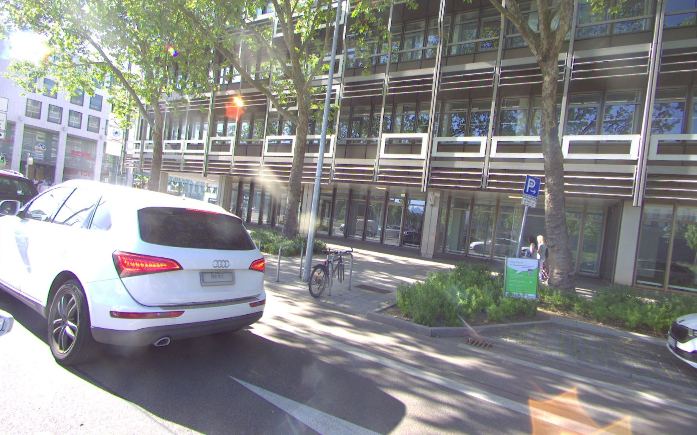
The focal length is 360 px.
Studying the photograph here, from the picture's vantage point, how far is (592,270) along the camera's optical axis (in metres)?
16.3

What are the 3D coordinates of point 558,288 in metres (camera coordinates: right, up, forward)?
(5.53, -1.57, 9.49)

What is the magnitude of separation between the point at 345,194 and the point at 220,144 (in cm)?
1067

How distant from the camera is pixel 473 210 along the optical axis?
62.0ft

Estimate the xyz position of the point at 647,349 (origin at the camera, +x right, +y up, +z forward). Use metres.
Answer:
(5.46, -2.16, 6.57)

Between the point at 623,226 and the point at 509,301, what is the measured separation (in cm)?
886

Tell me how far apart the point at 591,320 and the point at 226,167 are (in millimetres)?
21730

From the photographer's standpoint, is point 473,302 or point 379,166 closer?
point 473,302

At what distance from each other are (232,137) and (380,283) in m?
19.0

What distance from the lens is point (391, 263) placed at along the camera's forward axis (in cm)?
1398

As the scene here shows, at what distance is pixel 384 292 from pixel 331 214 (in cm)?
1482

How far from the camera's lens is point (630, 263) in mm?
12983

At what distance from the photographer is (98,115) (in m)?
59.3

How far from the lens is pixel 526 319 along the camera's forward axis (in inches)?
295

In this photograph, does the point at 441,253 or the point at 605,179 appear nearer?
the point at 605,179

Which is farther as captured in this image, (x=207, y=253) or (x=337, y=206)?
(x=337, y=206)

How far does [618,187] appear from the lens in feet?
40.6

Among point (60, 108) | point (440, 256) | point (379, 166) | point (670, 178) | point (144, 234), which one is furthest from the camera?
point (60, 108)

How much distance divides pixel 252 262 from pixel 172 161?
86.3 feet

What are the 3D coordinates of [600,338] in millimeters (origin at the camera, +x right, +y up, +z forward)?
(4827, -2065, 6896)

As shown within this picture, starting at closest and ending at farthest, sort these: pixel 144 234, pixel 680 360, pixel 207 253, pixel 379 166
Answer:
pixel 144 234 → pixel 207 253 → pixel 680 360 → pixel 379 166

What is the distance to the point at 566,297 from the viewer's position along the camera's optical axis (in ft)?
29.0

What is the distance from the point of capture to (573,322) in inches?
300
